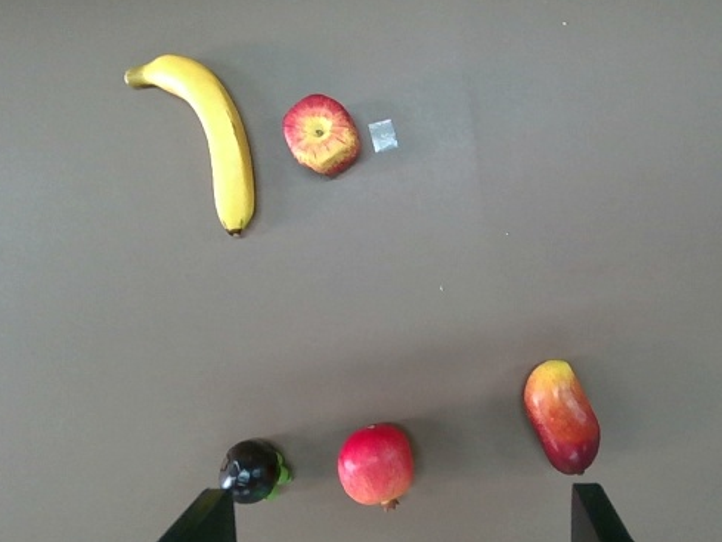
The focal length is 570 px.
### Which side of the apple located at x=322, y=135, right or left from the camera's view, can a gripper come in from sideways with no risk of bumping the banana located at x=177, y=76?
Right

### From the camera's view, which side of the apple located at x=322, y=135 should I push, left or right, to slide it away from the banana located at x=177, y=76?
Left

